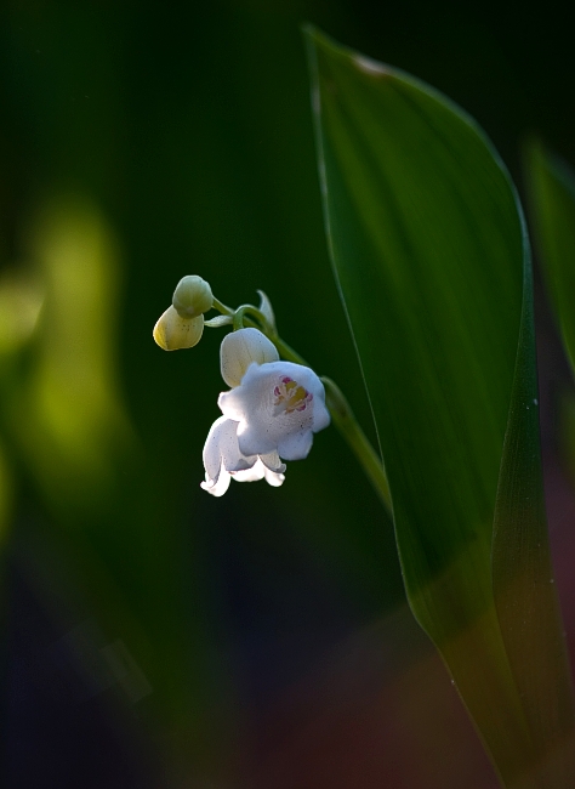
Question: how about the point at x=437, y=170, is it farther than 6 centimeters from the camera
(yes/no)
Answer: yes

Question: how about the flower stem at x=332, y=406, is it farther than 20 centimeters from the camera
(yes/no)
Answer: no

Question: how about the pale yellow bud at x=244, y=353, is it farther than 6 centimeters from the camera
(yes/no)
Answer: yes

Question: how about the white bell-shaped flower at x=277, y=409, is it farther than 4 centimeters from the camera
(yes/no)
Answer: yes

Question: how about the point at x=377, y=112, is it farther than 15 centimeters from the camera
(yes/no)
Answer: no

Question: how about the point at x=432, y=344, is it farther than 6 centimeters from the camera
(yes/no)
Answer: yes

